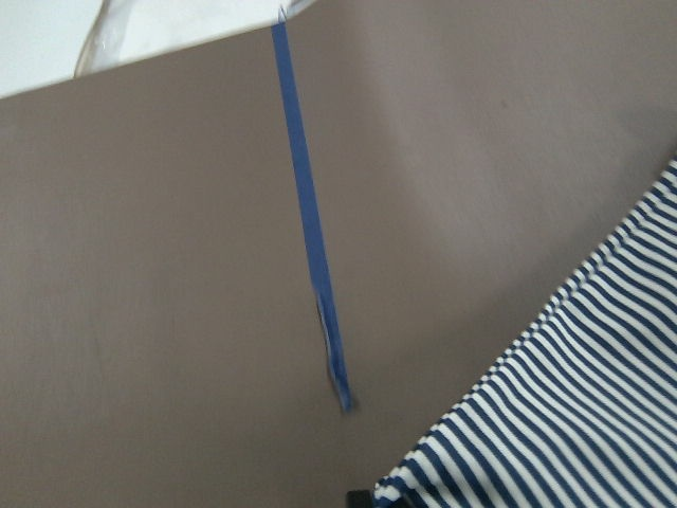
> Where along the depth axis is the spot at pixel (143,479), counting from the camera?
Around 22.7 centimeters.
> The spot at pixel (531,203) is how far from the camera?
The depth is 25.4 centimeters.
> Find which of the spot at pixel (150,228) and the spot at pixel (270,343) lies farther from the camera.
The spot at pixel (150,228) is the more distant one.
